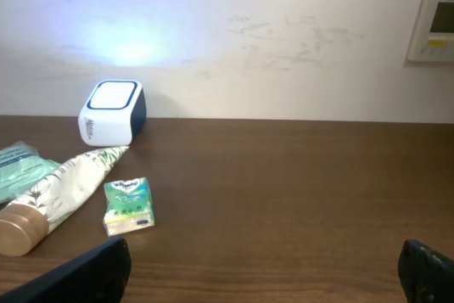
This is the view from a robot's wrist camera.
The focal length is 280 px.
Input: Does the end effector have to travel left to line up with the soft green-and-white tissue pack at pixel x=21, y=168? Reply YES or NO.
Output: YES
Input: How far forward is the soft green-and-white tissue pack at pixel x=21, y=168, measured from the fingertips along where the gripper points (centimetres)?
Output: Around 25.0 cm
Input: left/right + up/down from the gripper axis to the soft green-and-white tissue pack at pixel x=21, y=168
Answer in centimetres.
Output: Left 32.7 cm; down 10.2 cm
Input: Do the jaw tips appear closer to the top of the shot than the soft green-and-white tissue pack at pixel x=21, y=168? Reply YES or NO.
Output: NO
